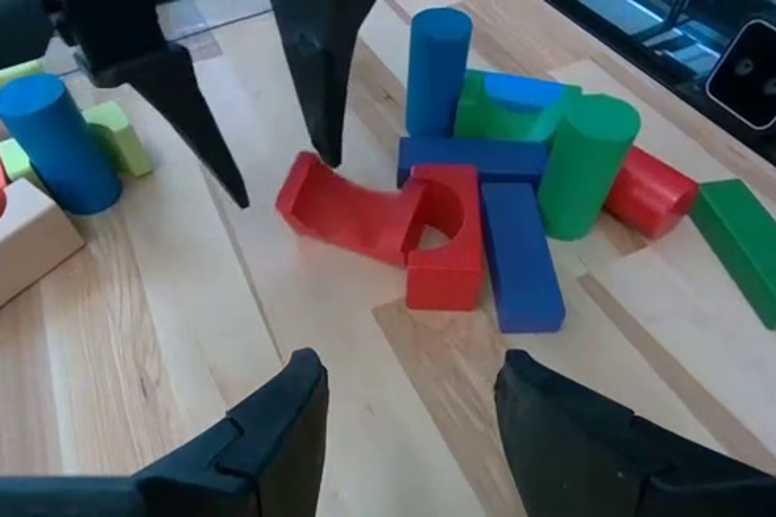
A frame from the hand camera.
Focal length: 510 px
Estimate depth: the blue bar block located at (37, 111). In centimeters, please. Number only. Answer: 21.1
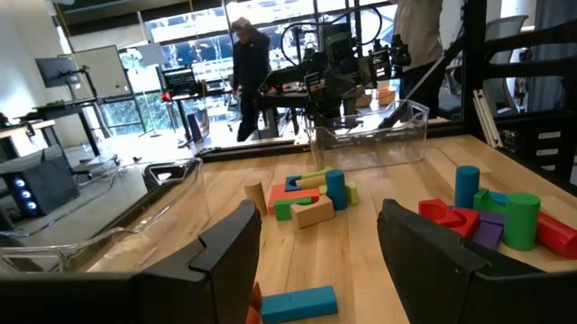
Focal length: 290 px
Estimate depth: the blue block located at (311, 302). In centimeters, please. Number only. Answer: 27.4
